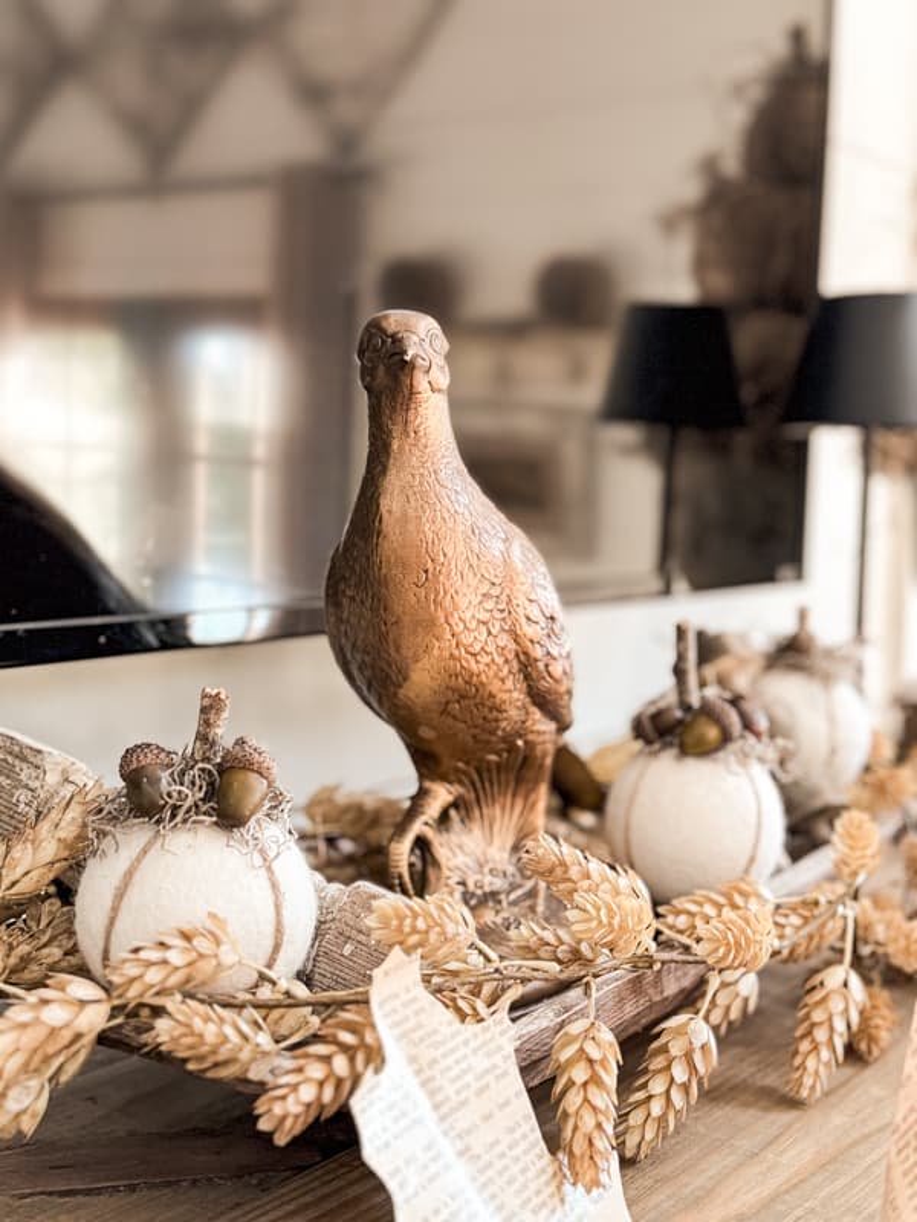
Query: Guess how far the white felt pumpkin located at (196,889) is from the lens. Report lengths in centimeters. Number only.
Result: 71.8
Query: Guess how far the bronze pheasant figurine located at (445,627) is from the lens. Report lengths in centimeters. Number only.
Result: 82.0
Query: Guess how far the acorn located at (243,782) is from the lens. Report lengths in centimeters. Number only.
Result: 72.4
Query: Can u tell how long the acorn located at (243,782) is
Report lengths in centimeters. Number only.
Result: 3.0
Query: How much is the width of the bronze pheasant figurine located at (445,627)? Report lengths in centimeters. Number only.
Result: 8.9
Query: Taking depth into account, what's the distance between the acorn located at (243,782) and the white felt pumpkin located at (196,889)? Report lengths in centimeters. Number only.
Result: 3.9
